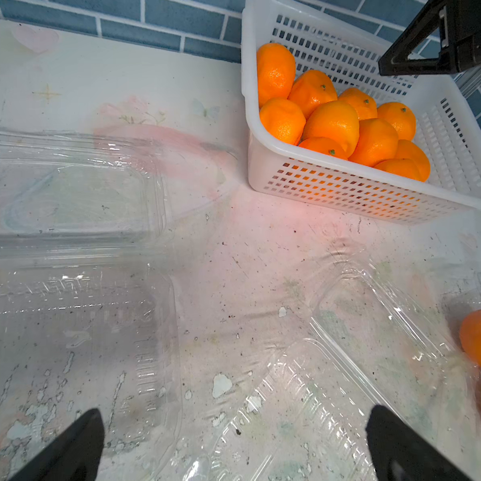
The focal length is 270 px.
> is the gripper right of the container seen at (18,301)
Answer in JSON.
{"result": true}
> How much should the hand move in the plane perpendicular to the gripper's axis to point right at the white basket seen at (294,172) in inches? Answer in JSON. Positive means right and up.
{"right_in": 2.5, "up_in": 1.2}
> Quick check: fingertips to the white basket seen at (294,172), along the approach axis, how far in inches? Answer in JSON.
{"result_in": 9.6}
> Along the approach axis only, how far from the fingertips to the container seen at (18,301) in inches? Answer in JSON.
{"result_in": 5.1}
